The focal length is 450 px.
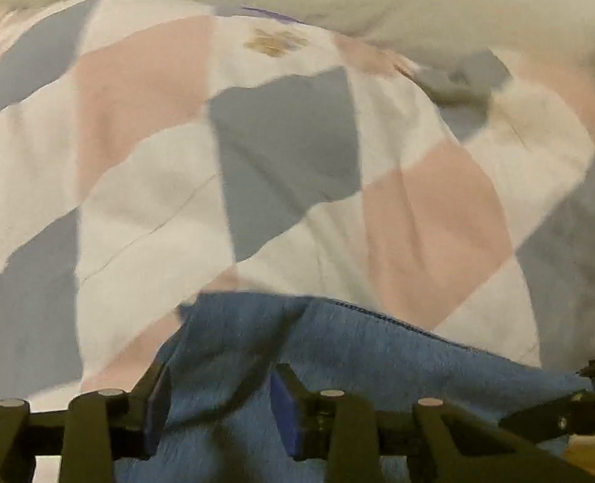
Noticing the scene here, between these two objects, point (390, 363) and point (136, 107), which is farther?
point (136, 107)

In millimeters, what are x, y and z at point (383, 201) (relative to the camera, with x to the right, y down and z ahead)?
(65, -30, 338)

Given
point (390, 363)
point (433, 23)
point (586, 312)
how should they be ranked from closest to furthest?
point (390, 363), point (586, 312), point (433, 23)

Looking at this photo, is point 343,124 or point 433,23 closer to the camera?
point 343,124

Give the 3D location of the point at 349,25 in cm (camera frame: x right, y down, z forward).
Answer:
(8.9, -33.3, 64.5)

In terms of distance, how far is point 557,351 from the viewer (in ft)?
0.936

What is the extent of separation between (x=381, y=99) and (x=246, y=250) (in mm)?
194

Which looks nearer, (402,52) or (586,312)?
(586,312)

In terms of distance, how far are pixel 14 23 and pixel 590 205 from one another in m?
0.775

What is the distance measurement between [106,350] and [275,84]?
24.6cm

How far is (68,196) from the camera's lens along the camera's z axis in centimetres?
32.4

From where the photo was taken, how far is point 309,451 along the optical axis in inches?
3.79

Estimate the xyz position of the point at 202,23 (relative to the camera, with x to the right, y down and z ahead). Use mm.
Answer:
(-82, -205, 384)

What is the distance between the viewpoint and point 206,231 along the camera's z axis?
0.312 meters

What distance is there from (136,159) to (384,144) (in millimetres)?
196

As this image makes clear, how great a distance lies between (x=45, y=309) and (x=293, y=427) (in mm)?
268

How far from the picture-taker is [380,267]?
317 millimetres

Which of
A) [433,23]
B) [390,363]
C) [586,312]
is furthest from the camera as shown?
[433,23]

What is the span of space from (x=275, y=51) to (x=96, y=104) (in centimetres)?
16.2

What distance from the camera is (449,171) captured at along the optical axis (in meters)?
0.356

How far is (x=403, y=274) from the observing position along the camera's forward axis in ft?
1.033

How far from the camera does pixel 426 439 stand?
0.266 ft

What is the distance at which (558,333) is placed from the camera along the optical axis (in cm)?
28.9
